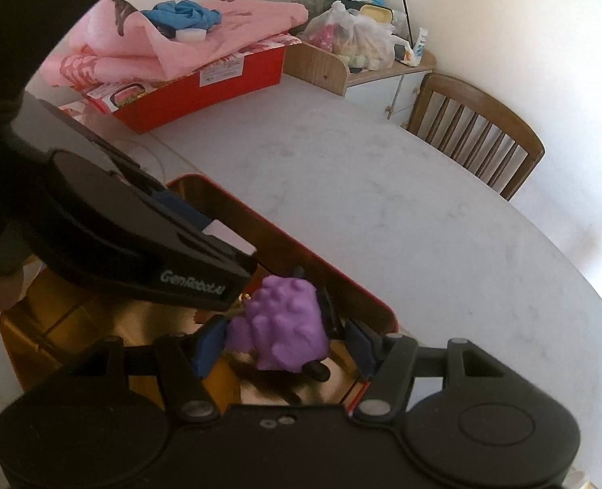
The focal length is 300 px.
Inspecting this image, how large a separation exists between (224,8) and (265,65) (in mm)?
134

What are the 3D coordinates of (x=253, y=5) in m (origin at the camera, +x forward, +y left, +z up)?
(0.387, 0.075, 0.412)

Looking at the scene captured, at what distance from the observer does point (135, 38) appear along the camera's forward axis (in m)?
0.200

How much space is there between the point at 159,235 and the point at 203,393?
0.043 metres

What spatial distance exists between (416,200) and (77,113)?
1.288 feet

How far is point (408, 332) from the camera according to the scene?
8.84 inches

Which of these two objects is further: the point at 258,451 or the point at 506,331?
the point at 506,331

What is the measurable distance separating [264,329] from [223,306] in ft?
0.075

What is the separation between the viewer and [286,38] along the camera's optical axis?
33.9 centimetres

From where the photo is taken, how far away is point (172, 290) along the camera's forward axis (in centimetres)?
8.3

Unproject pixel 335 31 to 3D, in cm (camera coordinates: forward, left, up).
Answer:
(47.5, -7.1, 41.6)

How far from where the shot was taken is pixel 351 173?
0.341m

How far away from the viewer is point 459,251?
292 millimetres

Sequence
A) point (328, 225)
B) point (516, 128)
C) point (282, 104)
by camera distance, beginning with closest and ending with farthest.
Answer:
1. point (328, 225)
2. point (282, 104)
3. point (516, 128)

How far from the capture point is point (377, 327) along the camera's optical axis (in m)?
0.170

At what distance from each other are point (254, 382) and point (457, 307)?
191 mm

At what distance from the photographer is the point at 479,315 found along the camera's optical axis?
0.801ft

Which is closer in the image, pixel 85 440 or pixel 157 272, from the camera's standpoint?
pixel 85 440

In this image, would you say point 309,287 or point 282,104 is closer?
point 309,287

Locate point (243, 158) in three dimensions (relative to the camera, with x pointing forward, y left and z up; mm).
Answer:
(330, 65, 99)

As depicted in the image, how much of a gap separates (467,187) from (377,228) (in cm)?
19.4

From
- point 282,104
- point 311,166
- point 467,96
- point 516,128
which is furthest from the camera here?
point 467,96

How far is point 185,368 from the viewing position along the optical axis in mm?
70
